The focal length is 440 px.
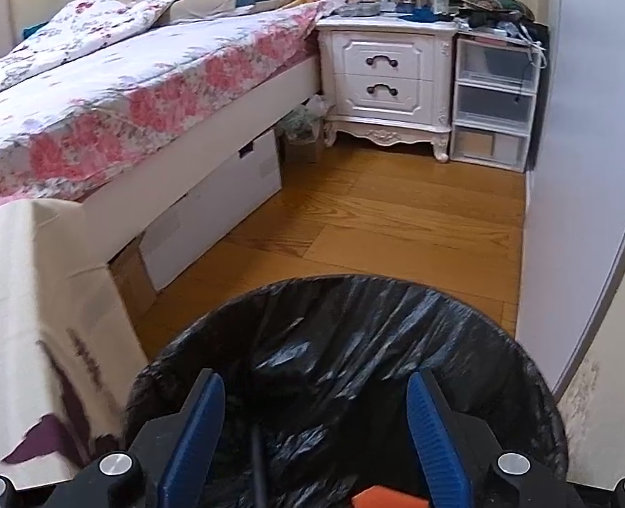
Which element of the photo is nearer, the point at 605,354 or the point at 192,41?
the point at 605,354

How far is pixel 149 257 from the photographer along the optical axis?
3.723 ft

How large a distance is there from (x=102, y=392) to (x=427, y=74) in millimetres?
1585

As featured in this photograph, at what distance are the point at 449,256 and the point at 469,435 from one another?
1.22 meters

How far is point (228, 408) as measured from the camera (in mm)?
335

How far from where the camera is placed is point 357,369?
318mm

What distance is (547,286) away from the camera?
2.339 feet

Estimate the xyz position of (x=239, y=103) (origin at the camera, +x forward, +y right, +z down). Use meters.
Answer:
(1.272, -0.222, -0.459)

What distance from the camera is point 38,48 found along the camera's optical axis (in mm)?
1732

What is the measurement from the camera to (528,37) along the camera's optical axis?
53.05 inches

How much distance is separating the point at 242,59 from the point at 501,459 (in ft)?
4.35

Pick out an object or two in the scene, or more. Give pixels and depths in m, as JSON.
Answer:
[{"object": "bin", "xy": [352, 324], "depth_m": 0.336}]

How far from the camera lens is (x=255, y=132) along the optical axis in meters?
1.40

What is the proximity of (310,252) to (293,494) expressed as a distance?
1036 mm

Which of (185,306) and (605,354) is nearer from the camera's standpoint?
(605,354)

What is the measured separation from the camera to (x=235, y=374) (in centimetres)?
33.7

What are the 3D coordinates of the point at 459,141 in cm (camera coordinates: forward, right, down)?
(167.4, 59.4, -45.8)

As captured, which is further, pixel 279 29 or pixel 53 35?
pixel 53 35
